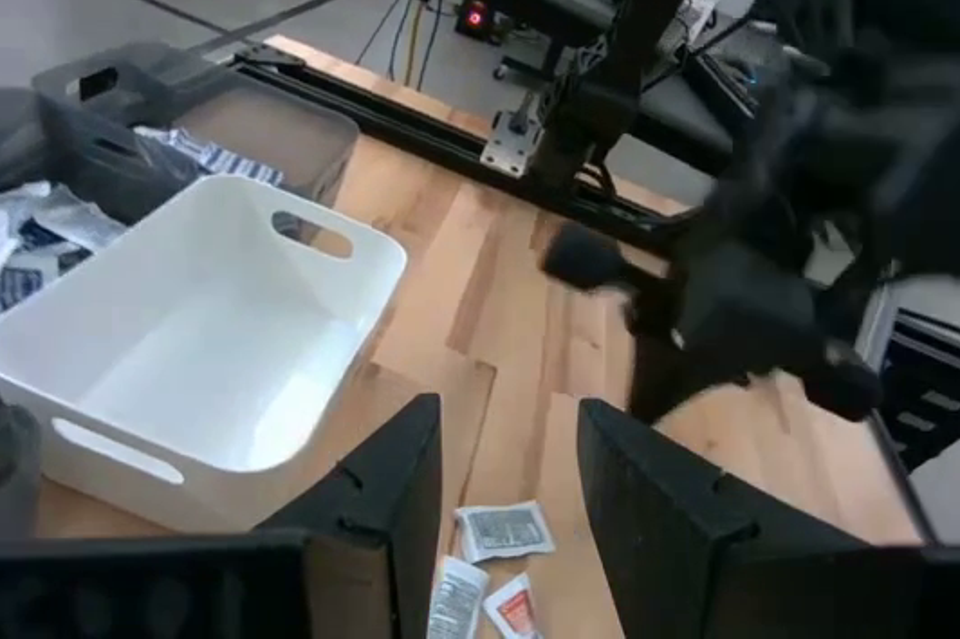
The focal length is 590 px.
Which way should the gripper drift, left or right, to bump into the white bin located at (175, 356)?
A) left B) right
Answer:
A)
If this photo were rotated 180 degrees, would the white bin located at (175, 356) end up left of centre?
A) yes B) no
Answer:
B)
